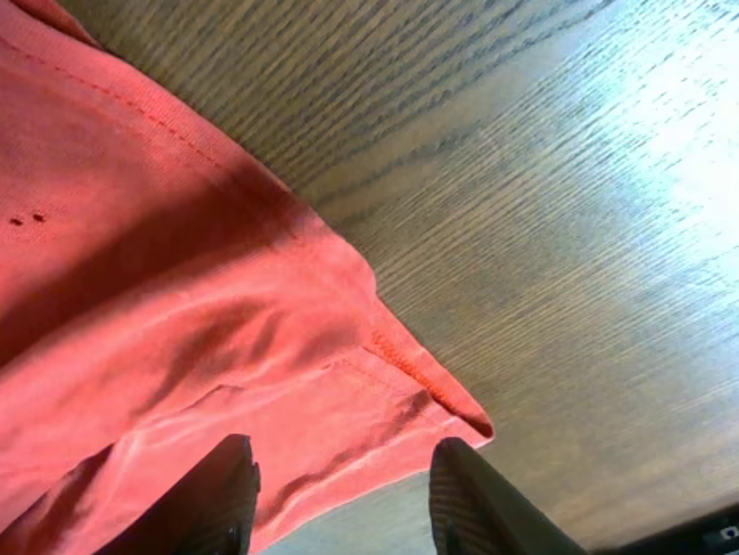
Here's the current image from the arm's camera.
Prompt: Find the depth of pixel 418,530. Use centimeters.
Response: 30.5 centimeters

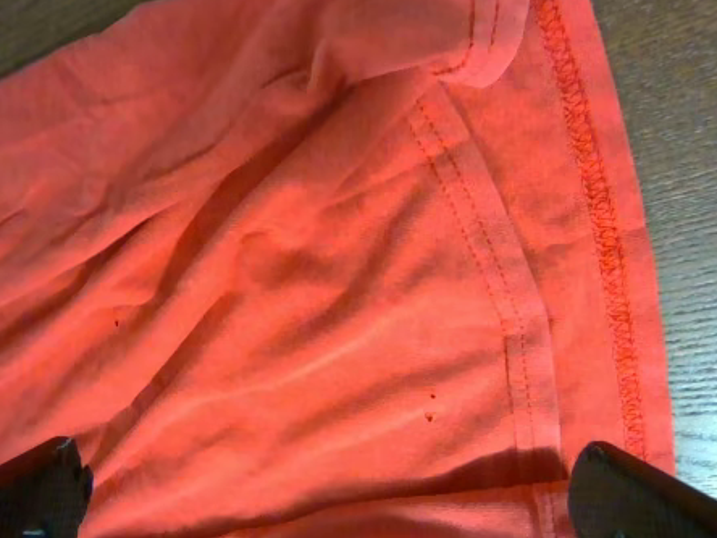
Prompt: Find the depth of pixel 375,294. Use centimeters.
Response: 18.4 centimeters

